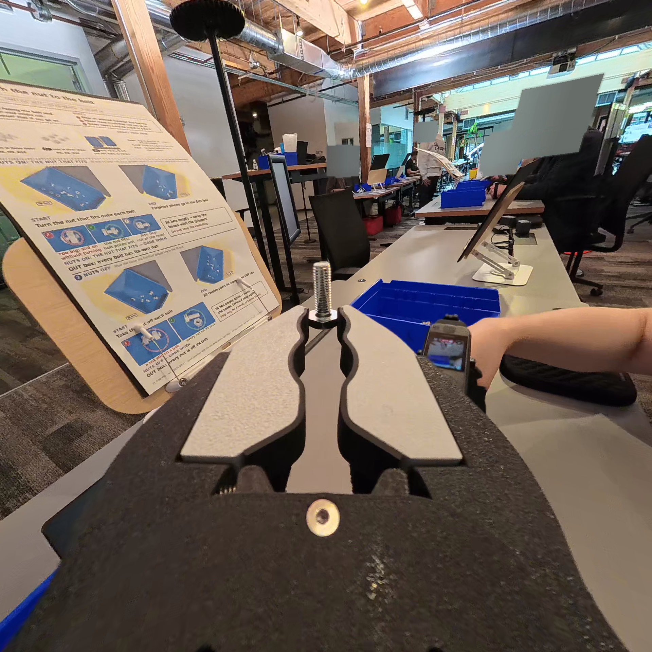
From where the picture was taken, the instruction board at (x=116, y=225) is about 35.8 cm away.
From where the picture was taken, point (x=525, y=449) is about 38.3 cm away.
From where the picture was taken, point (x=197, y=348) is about 40.7 cm away.
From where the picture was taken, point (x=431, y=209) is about 205.4 cm away.
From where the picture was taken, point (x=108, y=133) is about 40.7 cm away.
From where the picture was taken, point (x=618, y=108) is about 135.2 cm away.
